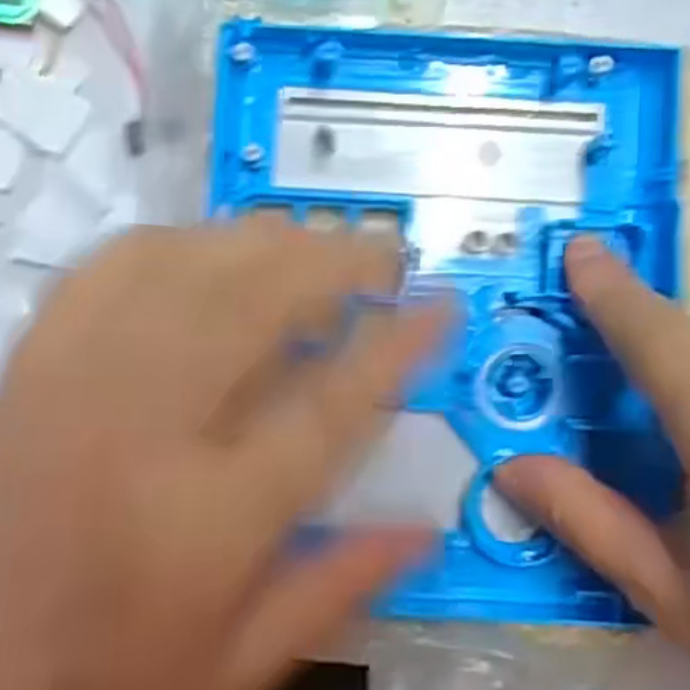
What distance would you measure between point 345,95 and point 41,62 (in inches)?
4.10

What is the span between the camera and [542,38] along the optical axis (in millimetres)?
260

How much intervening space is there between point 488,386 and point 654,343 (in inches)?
2.35

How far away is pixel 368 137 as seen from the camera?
0.869ft

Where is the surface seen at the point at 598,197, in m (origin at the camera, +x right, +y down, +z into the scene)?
(0.073, -0.043, 0.262)

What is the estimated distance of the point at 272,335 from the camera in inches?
7.81

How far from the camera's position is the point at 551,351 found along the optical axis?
0.893 feet

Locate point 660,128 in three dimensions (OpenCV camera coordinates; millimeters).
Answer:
(89, -62, 256)

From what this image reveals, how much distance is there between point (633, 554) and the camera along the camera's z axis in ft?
0.74

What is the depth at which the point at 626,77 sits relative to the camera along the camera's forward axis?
0.848 feet

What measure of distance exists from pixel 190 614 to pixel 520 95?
17.2cm

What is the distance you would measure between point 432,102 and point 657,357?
0.10 m

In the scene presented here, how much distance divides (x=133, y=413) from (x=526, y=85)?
0.15 meters

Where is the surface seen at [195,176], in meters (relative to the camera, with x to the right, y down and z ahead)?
(-0.043, -0.049, 0.259)

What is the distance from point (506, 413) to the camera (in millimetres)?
271

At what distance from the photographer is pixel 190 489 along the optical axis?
18.3 centimetres

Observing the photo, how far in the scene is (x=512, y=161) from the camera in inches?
10.51
